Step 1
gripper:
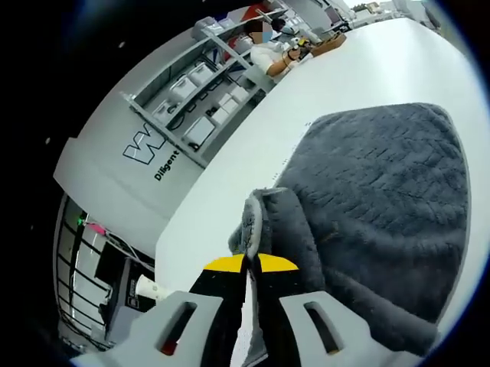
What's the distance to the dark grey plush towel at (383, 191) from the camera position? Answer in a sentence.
The range from the camera to the dark grey plush towel at (383, 191) is 0.14 metres.
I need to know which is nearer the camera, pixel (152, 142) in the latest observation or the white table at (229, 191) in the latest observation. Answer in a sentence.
Pixel (152, 142) in the latest observation and the white table at (229, 191) in the latest observation differ in depth, and the closer of them is the white table at (229, 191) in the latest observation.
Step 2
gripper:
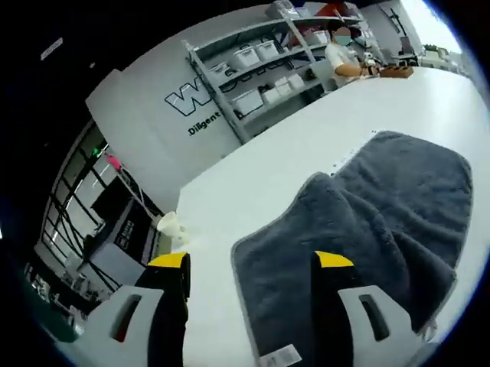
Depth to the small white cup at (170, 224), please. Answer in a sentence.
By my estimate, the small white cup at (170, 224) is 0.40 metres from the camera.
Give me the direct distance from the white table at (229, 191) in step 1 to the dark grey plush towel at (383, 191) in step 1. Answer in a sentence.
Going straight from the white table at (229, 191) in step 1 to the dark grey plush towel at (383, 191) in step 1 covers 0.39 metres.
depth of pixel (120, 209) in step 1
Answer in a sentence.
From the lens, pixel (120, 209) in step 1 is about 1.85 metres away.
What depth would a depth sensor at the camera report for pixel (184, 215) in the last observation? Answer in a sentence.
Relative to the camera, pixel (184, 215) in the last observation sits at a depth of 0.58 metres.
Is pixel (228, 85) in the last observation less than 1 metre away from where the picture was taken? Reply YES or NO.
NO
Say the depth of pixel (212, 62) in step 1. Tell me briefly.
The depth at pixel (212, 62) in step 1 is 2.29 metres.
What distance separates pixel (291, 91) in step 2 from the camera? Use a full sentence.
The distance between the camera and pixel (291, 91) in step 2 comes out to 2.07 metres.
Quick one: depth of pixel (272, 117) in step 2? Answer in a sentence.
The z-distance from the camera to pixel (272, 117) in step 2 is 2.46 metres.
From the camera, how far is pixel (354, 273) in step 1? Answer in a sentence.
The range from the camera to pixel (354, 273) in step 1 is 0.12 metres.
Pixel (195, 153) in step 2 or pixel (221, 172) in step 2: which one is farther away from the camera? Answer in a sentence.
As for pixel (195, 153) in step 2 and pixel (221, 172) in step 2, the farther away is pixel (195, 153) in step 2.
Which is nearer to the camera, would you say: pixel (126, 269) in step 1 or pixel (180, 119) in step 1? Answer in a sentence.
Measured from the camera, the closer of pixel (126, 269) in step 1 and pixel (180, 119) in step 1 is pixel (126, 269) in step 1.
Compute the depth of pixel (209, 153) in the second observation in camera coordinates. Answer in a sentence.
The distance between the camera and pixel (209, 153) in the second observation comes out to 2.48 metres.
